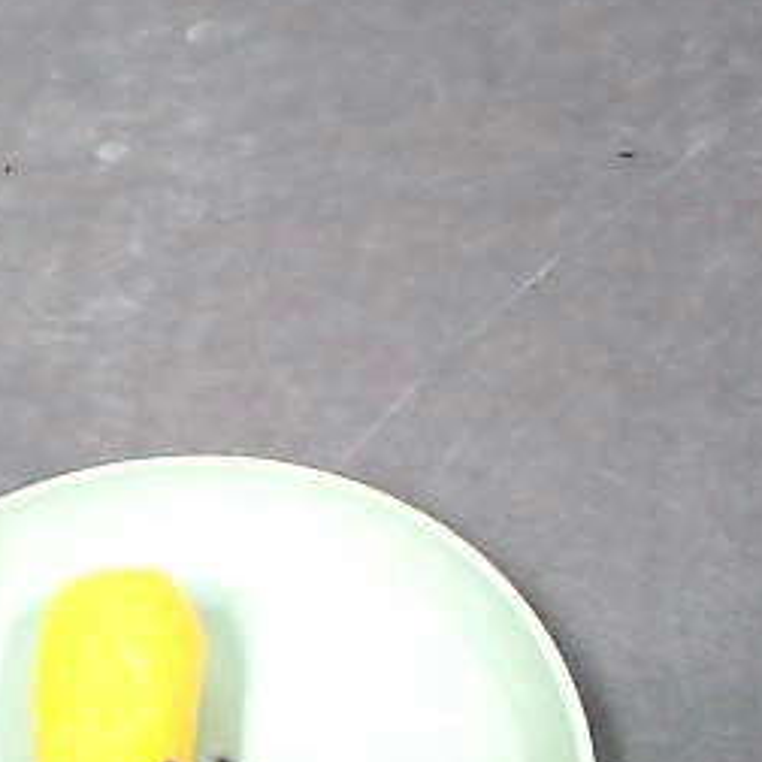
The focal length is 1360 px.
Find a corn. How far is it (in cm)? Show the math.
Location: (107, 690)
Endpoints: (31, 738), (195, 744)
Apparent span = √((195 - 31)² + (744 - 738)²) = 164 px
Physical span ≈ 3.7 cm
Depth = focal length · physical span / apparent span = 1360 · 3.7 / 164 = 30.7 cm
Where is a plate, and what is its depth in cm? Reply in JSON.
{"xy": [415, 690], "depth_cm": 33.5}
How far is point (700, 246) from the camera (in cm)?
43.2
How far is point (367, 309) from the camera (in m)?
0.44
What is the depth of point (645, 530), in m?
0.36
